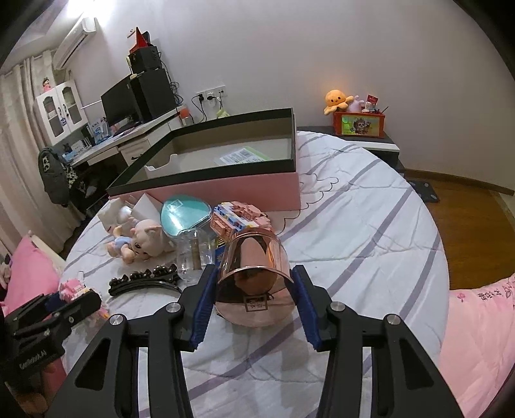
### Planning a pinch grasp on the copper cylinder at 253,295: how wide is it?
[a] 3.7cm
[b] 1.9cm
[a] 3.7cm

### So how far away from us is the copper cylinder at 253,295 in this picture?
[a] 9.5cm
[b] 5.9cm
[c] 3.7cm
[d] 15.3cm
[a] 9.5cm

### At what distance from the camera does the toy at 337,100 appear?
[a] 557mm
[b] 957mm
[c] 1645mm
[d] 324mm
[b] 957mm

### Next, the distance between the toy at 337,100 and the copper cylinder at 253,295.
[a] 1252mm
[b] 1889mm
[a] 1252mm

